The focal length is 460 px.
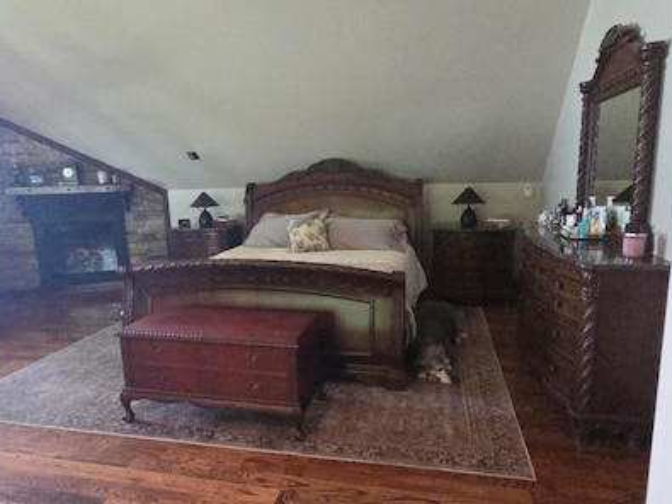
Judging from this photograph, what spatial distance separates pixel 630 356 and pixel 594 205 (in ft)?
3.59

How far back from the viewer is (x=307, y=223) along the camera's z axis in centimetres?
405

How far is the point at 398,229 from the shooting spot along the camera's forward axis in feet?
14.0

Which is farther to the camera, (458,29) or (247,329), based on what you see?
(458,29)

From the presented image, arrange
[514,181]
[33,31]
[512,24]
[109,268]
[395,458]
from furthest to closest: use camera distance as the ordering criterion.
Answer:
[109,268] → [514,181] → [33,31] → [512,24] → [395,458]

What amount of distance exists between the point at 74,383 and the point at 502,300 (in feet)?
11.8

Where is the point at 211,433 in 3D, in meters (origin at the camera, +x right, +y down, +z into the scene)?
(-0.64, 0.93, 2.40)

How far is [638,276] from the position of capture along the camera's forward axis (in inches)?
79.8

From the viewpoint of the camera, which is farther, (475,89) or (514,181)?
(514,181)

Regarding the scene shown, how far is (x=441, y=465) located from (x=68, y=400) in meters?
2.18

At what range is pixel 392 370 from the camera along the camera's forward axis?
9.15 ft

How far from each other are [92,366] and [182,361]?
1.30m

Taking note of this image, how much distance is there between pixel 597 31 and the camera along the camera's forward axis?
9.21ft

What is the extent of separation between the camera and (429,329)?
3248 mm

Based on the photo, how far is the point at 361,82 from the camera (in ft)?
11.6

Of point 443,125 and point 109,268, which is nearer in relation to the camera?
point 443,125

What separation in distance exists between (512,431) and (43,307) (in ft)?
15.3

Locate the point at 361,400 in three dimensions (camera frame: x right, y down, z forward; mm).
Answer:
(149, 855, 2667)

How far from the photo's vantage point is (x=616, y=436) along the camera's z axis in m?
2.20

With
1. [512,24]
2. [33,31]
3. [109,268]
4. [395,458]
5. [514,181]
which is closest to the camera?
[395,458]

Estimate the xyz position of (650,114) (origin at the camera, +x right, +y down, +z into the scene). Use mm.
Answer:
(1560, -678, 2283)

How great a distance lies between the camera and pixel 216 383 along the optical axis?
2.36m

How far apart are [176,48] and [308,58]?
0.95 meters
